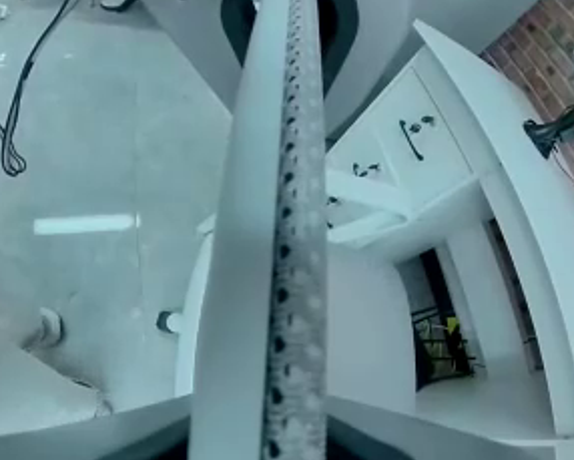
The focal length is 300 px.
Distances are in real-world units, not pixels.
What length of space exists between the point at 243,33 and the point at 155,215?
34.42 inches

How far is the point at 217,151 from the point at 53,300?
0.734m

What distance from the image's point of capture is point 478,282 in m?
0.919

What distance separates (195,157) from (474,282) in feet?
3.441

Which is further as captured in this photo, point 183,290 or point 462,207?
point 183,290

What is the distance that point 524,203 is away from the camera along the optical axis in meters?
0.427

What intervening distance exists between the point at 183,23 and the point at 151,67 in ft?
4.271

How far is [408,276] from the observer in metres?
1.277

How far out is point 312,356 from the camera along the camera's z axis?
58mm

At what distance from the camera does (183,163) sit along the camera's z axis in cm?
99.7

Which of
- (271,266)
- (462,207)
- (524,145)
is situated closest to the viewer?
(271,266)

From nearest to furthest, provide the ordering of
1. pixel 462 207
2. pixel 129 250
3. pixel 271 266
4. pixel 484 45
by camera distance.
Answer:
1. pixel 271 266
2. pixel 462 207
3. pixel 129 250
4. pixel 484 45

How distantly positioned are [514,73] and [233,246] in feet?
4.654

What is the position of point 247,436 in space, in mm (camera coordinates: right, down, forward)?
(-7, 40, 51)

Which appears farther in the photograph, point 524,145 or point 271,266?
point 524,145

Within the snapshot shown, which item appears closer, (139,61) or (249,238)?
(249,238)

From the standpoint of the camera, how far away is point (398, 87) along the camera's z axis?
0.682 metres

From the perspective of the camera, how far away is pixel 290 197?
7.1 cm

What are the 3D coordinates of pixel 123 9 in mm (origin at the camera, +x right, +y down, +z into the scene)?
(-794, -1119, 1195)

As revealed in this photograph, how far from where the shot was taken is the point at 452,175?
587 millimetres

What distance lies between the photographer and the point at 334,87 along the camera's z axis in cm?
11.7

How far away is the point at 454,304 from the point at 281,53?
1.375 metres

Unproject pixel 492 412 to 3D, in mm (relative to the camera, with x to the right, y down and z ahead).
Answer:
(505, 434, 596)
